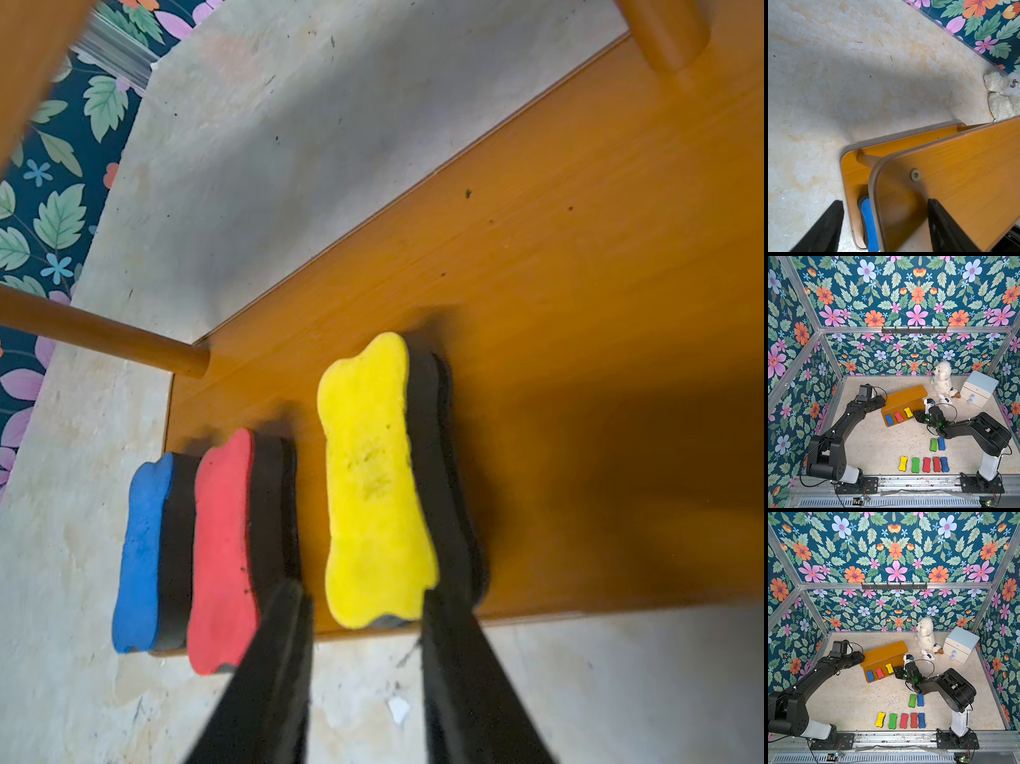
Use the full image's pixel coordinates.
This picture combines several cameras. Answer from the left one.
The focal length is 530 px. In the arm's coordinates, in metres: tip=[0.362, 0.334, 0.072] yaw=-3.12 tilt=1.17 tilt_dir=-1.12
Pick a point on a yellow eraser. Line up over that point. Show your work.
Yellow eraser: at (378, 493)
Going straight down, the gripper lands at: (503, 617)
Gap right in the picture ≈ -0.018 m
Gap up in the picture ≈ 0.025 m
Picture right, in the arm's axes = (cos(yaw), sin(yaw)) = (cos(-3.12), sin(-3.12)) = (-1.000, -0.022)
Picture up, in the arm's axes = (-sin(yaw), cos(yaw)) = (0.022, -1.000)
Move = gap right × picture right + gap up × picture up = -0.018 × (-1.000, -0.022) + 0.025 × (0.022, -1.000) = (0.019, -0.025) m
Target = tip + move = (0.362, 0.334) + (0.019, -0.025) = (0.381, 0.309) m
Distance to move = √(0.019² + (-0.025)²) = 0.031 m
Lined up to begin with (within 0.02 m)? 0.031 ≥ 0.02, so no
